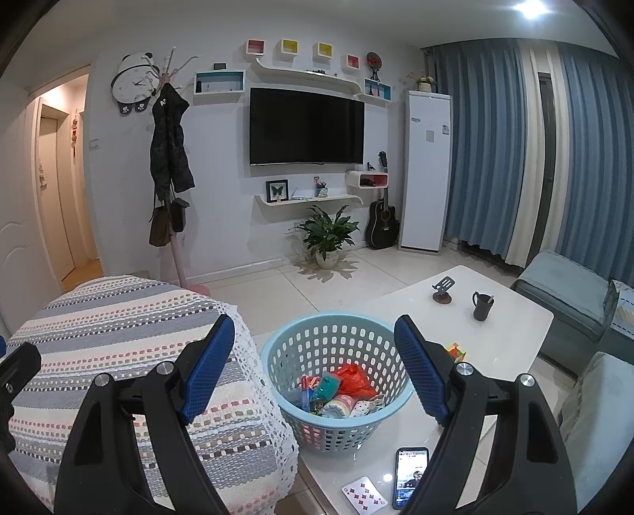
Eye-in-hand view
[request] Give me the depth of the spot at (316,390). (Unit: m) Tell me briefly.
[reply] Roughly 0.42 metres.
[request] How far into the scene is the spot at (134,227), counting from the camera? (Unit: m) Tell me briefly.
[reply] About 1.46 metres from the camera.
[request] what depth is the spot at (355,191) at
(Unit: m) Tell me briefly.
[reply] Depth: 2.33 metres.
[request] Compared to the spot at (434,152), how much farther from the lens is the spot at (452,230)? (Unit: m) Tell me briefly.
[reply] Depth difference is 0.42 metres.
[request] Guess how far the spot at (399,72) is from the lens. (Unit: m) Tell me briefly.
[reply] Close to 2.07 metres.
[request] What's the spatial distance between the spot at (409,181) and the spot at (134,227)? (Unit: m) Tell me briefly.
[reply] Roughly 2.52 metres.
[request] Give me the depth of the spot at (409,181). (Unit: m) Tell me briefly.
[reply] I'd estimate 2.27 metres.
